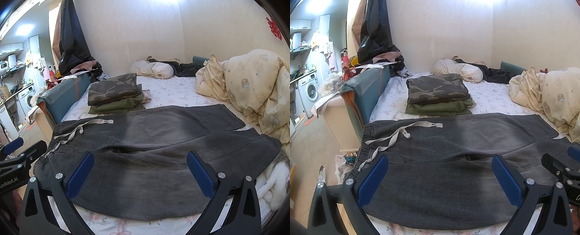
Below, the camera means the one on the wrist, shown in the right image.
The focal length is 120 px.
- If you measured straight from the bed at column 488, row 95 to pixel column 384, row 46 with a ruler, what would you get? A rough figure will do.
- about 100 centimetres
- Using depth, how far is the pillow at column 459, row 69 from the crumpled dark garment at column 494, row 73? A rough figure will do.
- about 43 centimetres
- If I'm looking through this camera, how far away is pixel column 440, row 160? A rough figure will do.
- about 33 centimetres
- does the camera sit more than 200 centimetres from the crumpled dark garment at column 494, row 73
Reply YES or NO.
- NO
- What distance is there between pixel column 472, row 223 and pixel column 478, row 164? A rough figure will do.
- about 17 centimetres
